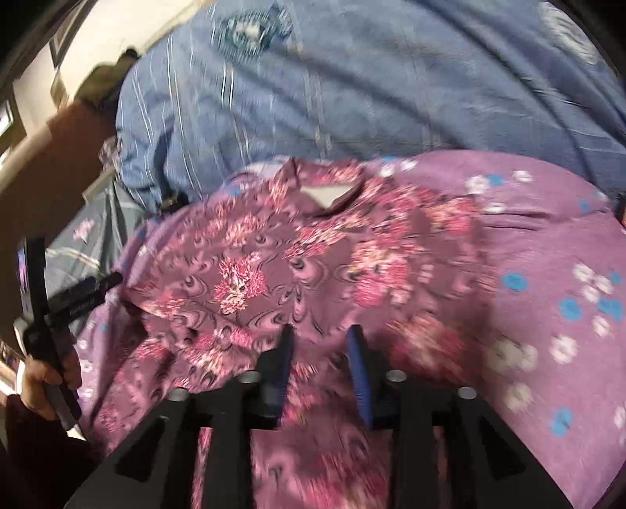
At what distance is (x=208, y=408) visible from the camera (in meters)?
0.07

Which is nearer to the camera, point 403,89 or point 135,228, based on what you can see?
point 403,89

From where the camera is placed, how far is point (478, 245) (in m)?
0.18

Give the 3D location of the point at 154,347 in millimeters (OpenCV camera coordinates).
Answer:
(-161, 80, 192)

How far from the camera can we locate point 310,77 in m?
0.27

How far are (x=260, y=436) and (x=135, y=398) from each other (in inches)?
6.04

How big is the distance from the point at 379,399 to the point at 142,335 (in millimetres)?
258

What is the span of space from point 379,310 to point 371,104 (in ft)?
0.88

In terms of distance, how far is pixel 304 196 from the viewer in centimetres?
28.8

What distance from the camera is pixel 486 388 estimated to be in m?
0.11

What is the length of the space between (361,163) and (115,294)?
372 mm

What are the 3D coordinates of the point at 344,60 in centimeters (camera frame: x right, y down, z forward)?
(3.8, -27.7, 23.5)

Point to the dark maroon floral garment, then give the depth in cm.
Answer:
(313, 250), 21.7 cm

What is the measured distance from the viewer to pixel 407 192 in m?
0.24

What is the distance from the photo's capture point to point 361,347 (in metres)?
0.10

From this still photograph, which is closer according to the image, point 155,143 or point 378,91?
point 378,91

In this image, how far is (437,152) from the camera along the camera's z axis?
270mm

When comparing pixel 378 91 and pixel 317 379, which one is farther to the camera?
pixel 378 91
